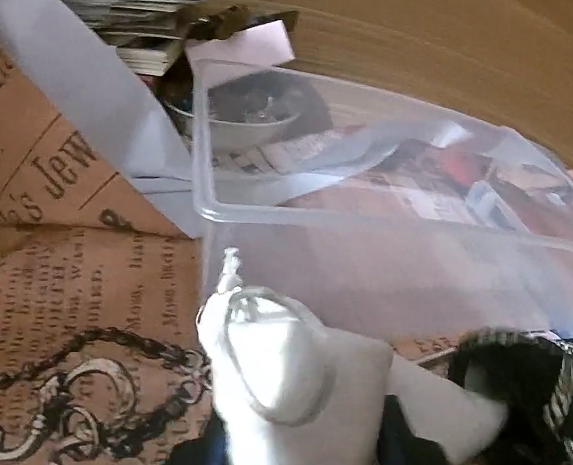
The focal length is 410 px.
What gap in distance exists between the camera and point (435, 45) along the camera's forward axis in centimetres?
34.9

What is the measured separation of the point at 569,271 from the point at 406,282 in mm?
99

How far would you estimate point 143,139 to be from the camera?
0.234 metres

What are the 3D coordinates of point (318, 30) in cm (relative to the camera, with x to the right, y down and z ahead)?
(2.5, -18.1, 33.1)

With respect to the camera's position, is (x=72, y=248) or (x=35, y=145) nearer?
(x=35, y=145)

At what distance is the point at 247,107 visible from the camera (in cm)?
26.3

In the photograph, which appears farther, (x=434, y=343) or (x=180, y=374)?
(x=434, y=343)

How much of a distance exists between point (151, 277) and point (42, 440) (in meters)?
0.093

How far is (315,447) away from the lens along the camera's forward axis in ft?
0.286

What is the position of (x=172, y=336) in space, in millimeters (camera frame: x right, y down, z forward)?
(-48, 42, 161)

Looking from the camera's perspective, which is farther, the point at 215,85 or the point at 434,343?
the point at 215,85

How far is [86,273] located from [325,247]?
119mm

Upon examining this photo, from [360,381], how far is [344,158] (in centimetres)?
23.3

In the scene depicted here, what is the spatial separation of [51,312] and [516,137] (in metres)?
0.337

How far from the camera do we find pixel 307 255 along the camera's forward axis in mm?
131

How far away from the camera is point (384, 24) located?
1.095ft

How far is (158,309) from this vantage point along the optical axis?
172 mm

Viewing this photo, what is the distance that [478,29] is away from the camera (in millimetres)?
339

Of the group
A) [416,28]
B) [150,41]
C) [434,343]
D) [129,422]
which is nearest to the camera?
[129,422]

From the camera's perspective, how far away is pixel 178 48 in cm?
25.1

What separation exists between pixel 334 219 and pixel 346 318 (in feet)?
0.184

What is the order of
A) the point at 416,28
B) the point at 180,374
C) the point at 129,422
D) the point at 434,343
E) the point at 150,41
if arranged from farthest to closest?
1. the point at 416,28
2. the point at 150,41
3. the point at 434,343
4. the point at 180,374
5. the point at 129,422

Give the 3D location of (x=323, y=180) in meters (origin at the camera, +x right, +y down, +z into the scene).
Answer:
(0.026, -0.038, 0.290)
